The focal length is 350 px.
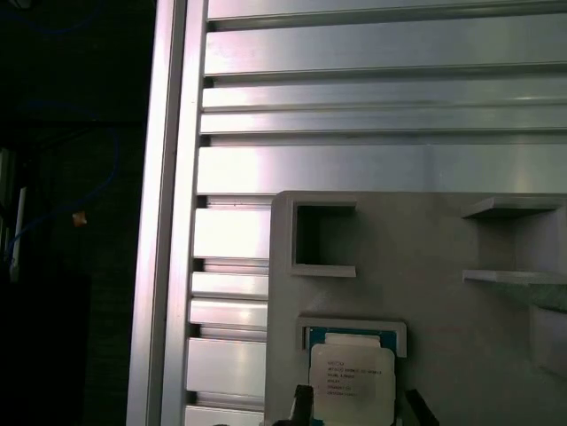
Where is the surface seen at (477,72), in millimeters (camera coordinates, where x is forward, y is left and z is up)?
(209, -116, 88)

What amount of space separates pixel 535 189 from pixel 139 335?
0.820 ft

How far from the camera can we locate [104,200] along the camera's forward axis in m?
1.197

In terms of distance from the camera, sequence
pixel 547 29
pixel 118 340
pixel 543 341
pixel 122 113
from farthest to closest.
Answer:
pixel 122 113, pixel 118 340, pixel 547 29, pixel 543 341

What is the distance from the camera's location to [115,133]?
1.224m

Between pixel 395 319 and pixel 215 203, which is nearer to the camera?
pixel 395 319

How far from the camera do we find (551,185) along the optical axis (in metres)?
0.197

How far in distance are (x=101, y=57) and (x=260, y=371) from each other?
1433 millimetres

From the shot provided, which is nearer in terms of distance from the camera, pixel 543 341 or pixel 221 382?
pixel 543 341

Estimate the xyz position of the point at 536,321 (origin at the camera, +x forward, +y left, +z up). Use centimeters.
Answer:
(18.3, -13.3, -5.5)

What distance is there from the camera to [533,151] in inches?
7.88

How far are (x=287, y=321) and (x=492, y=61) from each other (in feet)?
0.643

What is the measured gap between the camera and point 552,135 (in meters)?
0.202

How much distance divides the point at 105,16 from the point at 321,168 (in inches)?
58.22

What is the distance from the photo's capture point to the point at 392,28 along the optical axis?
0.215 meters

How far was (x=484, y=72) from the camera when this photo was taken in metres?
0.209

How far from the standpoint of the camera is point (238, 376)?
0.680 feet
